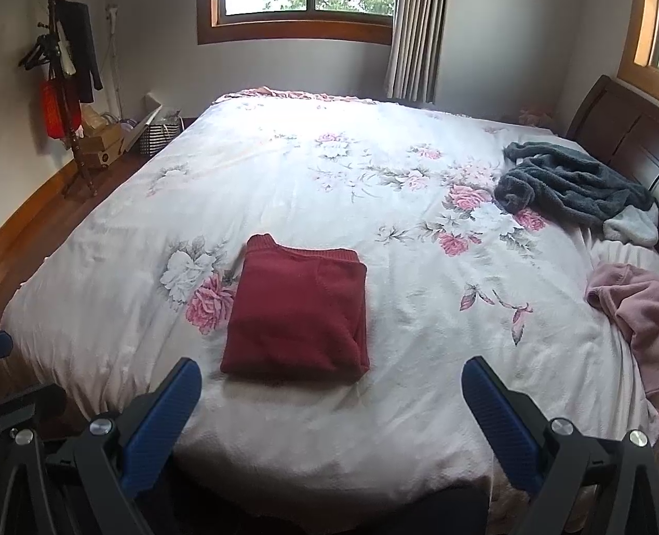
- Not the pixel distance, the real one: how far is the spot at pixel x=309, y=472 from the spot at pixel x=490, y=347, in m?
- 0.396 m or so.
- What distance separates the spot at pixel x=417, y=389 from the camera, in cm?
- I'd estimate 49.1 cm.
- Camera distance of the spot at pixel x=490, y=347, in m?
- 0.541 m.
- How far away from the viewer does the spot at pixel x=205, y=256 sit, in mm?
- 680 mm, roughly.
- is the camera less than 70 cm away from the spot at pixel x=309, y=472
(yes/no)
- yes
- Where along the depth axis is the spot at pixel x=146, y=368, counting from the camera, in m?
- Close to 0.483 m.
